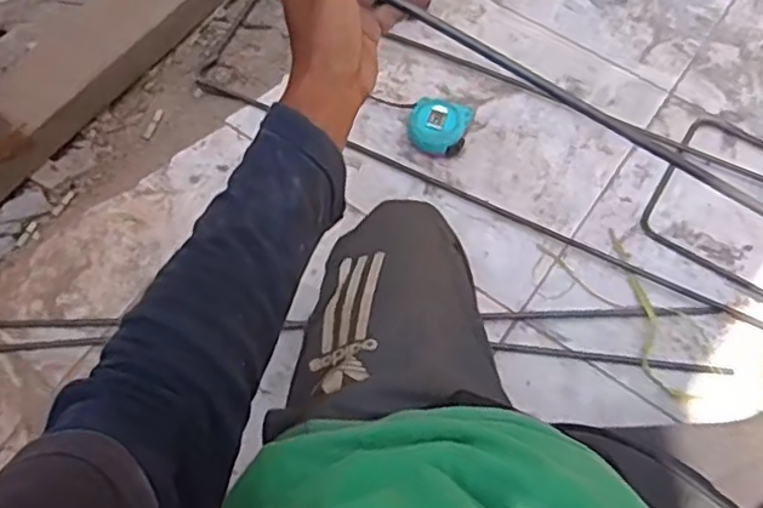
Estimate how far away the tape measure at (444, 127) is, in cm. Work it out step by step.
Opposite edges: (406, 124), (471, 124)
Actual size ≈ 9.0 cm
Size in pixels = 471 - 406 = 65 px
Focal length ≈ 730 px
Distance from the camera = focal length * actual size / size in pixels = 730 * 9.0 / 65 = 101.1 cm
